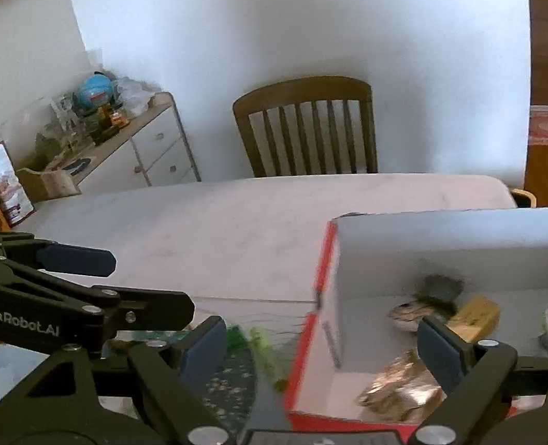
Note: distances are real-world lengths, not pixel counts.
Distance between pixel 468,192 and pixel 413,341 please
Approx. 29.2 cm
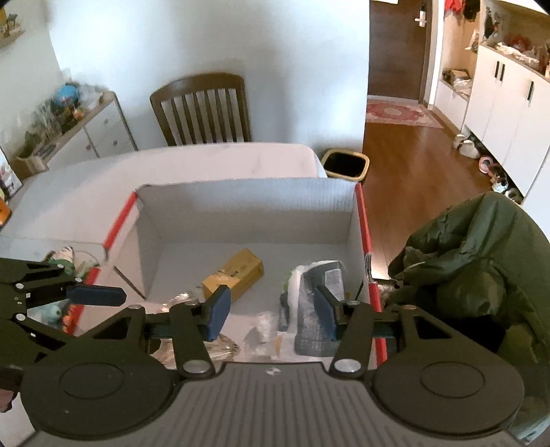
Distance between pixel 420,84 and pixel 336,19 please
Approx. 212.1 cm
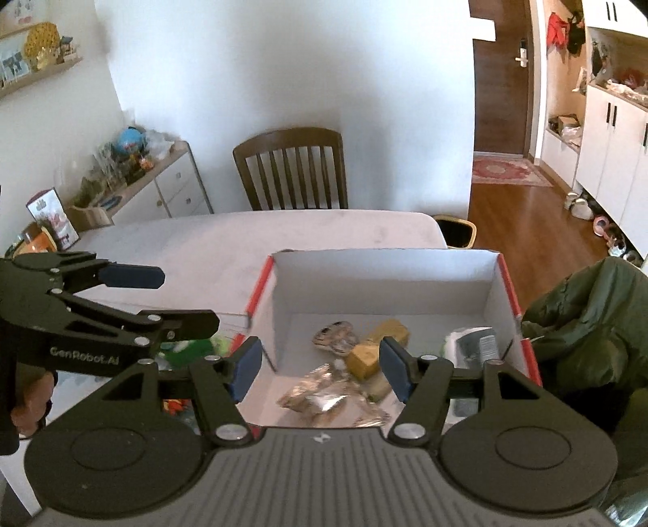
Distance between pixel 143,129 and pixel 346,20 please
Approx. 110.3 cm
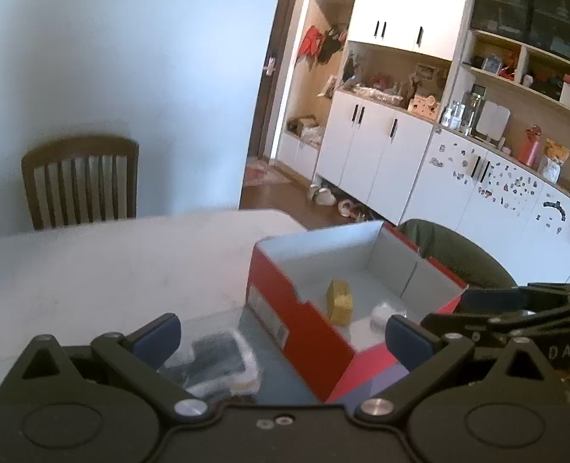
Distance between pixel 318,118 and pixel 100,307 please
Approx. 298.2 cm
